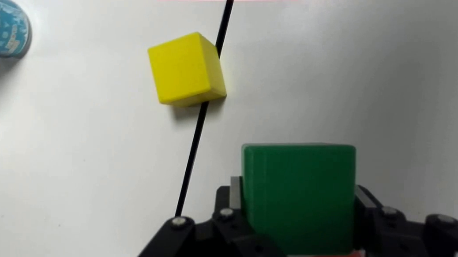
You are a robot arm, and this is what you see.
### In a list sorted by decreasing x-coordinate, would an object exactly at the image centre come before or after the green block near x=298, y=175?
A) after
B) before
A

### For the shortest reach from an image edge to the green block near x=298, y=175, should the arm enter from the right or left edge?
A) right
B) left
A

### Does the green block near x=298, y=175 fall short of being as far from the camera as the yellow cube near x=184, y=58?
A) no
B) yes
B

### If a cord tied at the lens exactly reached the yellow cube near x=184, y=58, would it be too short for the green block near x=298, y=175?
A) yes
B) no
B

